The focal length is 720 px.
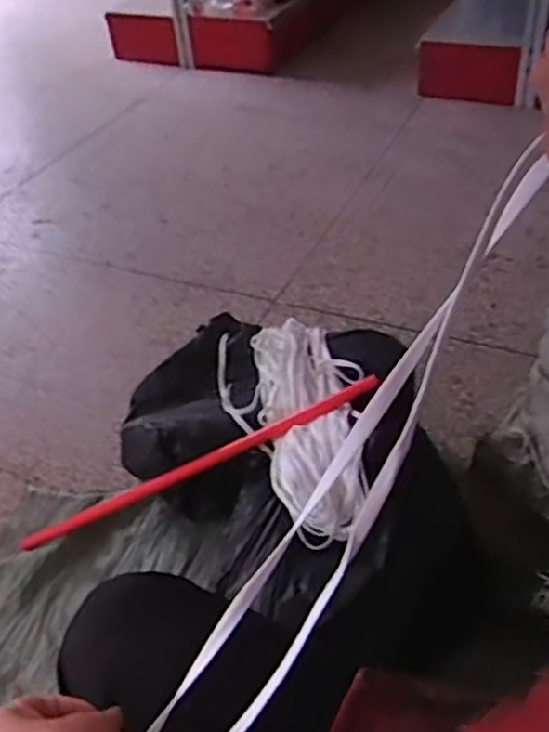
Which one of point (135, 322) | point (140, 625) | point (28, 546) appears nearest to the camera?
point (140, 625)

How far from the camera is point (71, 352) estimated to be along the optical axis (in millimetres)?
1584

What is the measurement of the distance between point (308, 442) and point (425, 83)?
2.061 meters

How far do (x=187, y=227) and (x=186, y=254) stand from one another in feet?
0.563

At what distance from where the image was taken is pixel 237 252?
187.3 centimetres

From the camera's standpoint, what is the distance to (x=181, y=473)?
1114 mm

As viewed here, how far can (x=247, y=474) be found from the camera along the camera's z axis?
105.0 cm

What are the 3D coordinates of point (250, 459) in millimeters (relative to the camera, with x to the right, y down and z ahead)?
(-34, 133, 1032)

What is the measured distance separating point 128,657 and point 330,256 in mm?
1391

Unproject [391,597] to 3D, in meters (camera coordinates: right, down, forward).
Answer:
(0.168, 0.333, 1.036)

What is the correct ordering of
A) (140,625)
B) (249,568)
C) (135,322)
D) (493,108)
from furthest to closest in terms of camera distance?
(493,108)
(135,322)
(249,568)
(140,625)

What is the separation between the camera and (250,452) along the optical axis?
3.386 feet

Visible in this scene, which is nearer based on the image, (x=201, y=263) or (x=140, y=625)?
(x=140, y=625)

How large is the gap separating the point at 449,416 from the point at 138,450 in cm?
57.4

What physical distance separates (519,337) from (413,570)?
64.7cm

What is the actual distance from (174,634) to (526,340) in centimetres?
114.8

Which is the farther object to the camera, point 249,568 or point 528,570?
point 528,570

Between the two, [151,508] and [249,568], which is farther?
[151,508]

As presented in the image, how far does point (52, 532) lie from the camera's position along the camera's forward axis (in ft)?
3.768

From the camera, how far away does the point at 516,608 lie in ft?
3.276

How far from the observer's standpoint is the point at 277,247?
6.102 ft

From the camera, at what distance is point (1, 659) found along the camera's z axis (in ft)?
3.350

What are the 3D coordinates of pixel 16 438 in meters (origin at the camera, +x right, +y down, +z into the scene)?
(-0.490, 0.138, 1.377)
